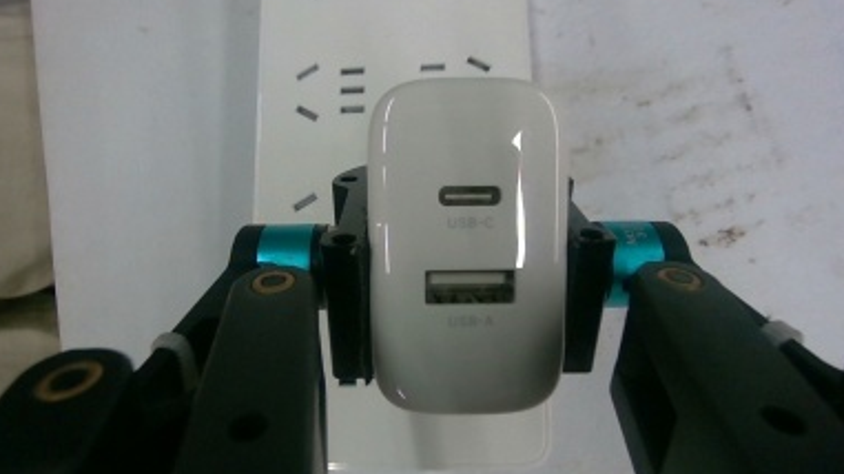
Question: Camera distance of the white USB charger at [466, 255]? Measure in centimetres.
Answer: The depth is 8.6cm.

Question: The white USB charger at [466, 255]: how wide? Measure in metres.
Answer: 0.035m, roughly.

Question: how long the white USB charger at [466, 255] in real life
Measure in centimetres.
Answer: My estimate is 6.1cm.

